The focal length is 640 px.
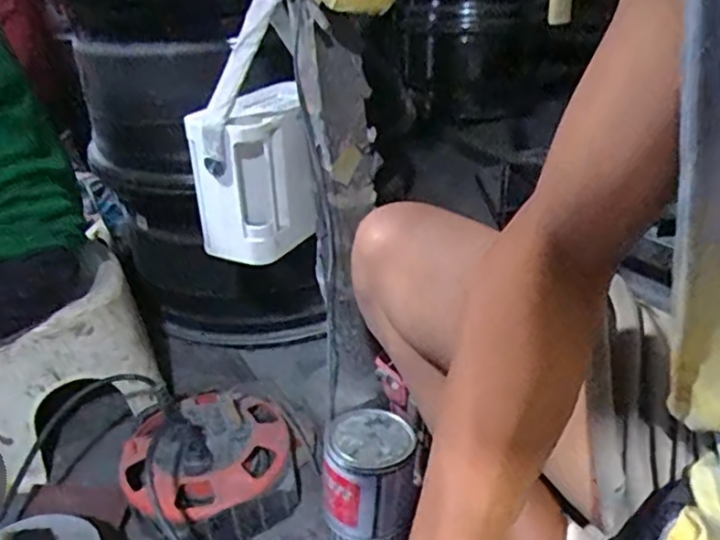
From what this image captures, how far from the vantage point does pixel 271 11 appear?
683 millimetres

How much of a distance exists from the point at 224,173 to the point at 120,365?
321 millimetres

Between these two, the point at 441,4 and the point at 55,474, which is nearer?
the point at 55,474

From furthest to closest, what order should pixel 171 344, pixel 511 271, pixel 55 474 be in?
1. pixel 171 344
2. pixel 55 474
3. pixel 511 271

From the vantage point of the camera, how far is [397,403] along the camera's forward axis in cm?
79.0

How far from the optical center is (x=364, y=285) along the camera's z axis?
56.1 cm

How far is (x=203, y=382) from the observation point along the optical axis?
1016mm

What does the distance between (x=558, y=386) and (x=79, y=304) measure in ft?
2.050

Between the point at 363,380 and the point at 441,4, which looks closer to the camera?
the point at 363,380

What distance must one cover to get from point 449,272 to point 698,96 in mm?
272

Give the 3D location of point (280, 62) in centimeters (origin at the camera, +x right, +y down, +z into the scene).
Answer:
(-9.4, -24.5, 76.8)

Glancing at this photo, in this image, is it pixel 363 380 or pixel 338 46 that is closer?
pixel 338 46

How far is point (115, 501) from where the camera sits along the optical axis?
0.747 m

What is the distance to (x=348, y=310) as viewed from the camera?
2.629 feet

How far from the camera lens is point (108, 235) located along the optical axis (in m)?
1.174

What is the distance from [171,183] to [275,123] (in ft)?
0.959

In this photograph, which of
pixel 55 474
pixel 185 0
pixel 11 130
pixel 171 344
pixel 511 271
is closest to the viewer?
pixel 511 271

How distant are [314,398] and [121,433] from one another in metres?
0.287

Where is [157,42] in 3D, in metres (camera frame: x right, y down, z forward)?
(-0.251, -0.281, 0.805)

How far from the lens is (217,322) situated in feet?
3.446

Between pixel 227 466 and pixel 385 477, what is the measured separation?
194 mm

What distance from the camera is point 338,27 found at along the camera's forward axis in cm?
66.1

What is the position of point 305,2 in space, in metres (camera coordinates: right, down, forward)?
(-0.053, -0.260, 0.634)
